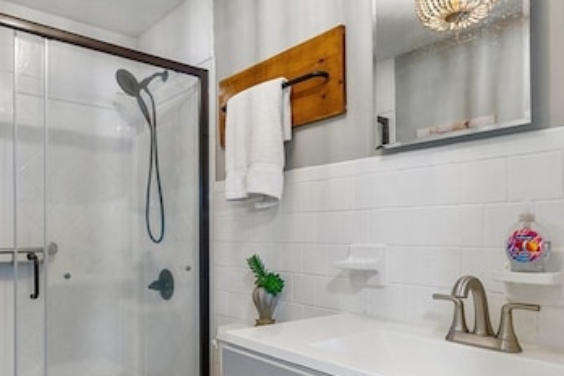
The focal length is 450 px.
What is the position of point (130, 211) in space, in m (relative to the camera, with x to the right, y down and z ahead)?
(-0.70, 0.11, 1.99)

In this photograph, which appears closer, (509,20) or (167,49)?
(509,20)

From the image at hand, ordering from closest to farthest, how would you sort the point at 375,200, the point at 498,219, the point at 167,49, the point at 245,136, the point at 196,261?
the point at 498,219 → the point at 375,200 → the point at 245,136 → the point at 196,261 → the point at 167,49

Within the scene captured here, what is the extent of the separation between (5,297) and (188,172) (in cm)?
108

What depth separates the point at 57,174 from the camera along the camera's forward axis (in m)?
1.81

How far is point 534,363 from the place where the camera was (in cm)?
98

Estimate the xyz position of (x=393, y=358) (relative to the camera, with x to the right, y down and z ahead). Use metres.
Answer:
(0.28, 0.45, 1.17)

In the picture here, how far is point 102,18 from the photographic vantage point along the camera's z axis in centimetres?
242

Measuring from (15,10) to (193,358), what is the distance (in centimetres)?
195

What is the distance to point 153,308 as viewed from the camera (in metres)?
1.99

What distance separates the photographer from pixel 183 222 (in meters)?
2.03

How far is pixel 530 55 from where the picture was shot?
45.9 inches

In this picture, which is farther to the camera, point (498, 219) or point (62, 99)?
point (62, 99)

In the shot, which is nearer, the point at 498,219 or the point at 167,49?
the point at 498,219

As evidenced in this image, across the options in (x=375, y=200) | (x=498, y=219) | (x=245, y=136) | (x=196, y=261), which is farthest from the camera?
(x=196, y=261)

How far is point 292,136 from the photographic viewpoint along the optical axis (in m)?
1.72

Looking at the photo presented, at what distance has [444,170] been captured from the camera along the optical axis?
128cm

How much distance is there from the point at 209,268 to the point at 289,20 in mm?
1075

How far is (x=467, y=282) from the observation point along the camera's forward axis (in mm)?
1142

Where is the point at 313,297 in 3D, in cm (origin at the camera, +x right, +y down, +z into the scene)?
(10, 39, 156)

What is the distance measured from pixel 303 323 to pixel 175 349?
97 cm

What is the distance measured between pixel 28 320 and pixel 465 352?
161 centimetres

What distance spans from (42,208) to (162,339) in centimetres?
80
